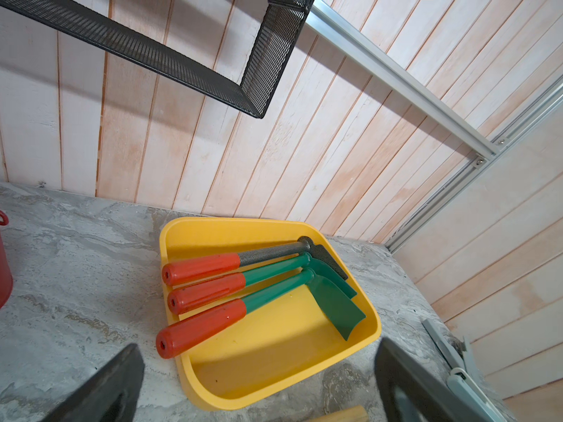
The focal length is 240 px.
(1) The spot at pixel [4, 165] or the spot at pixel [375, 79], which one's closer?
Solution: the spot at pixel [4, 165]
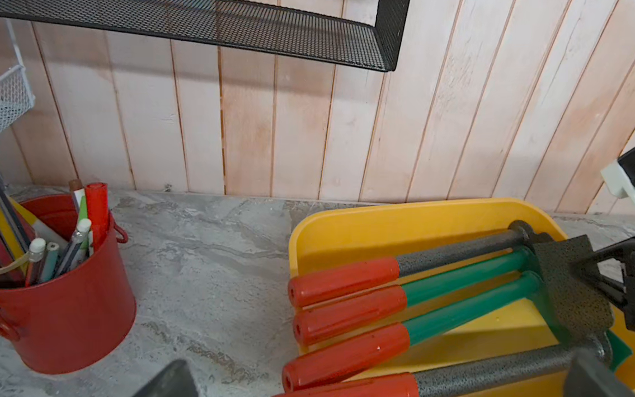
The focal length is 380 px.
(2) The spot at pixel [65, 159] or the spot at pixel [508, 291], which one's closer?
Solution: the spot at pixel [508, 291]
